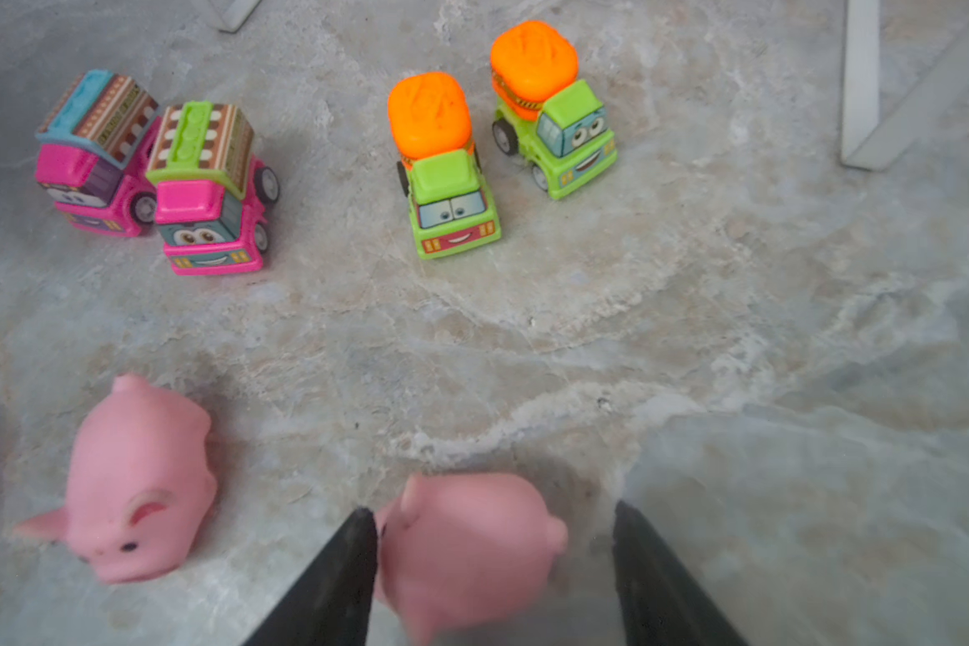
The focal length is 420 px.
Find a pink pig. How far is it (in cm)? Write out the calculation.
Location: (141, 481)
Edge pixels: (73, 449), (200, 521)
Span in the image = sqrt((200 - 73)^2 + (521 - 449)^2) = 146 px
Real span: about 3.7 cm
Depth = focal length * real span / span in the image = 420 * 3.7 / 146 = 10.6 cm
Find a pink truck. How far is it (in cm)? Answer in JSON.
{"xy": [95, 134], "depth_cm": 14.6}
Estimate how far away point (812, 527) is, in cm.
11.3
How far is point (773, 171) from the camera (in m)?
0.156
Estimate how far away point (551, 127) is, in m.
0.138
